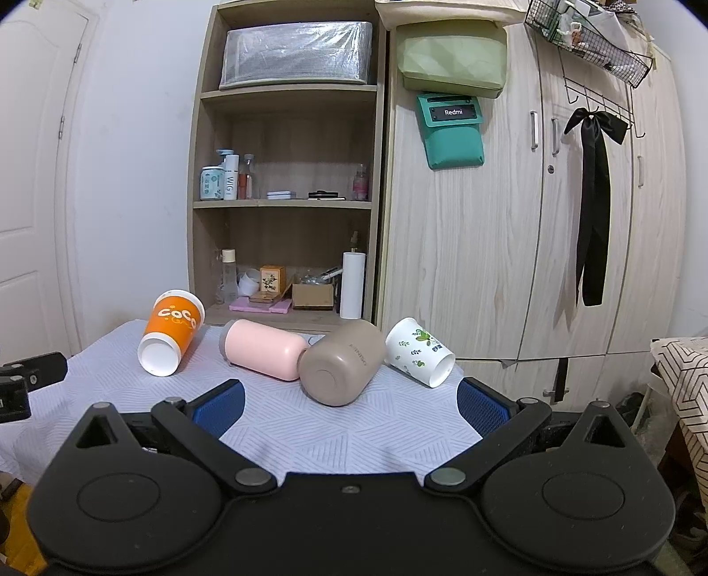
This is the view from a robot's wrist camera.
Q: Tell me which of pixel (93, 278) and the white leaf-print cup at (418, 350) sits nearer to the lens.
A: white leaf-print cup at (418, 350)
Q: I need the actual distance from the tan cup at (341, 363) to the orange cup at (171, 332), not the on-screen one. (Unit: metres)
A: 0.233
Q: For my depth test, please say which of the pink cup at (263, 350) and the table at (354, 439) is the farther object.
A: pink cup
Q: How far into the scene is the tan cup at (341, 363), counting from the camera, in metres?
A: 0.337
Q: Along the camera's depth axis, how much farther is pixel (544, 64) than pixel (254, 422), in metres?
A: 0.260
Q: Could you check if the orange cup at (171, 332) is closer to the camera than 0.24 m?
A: No.
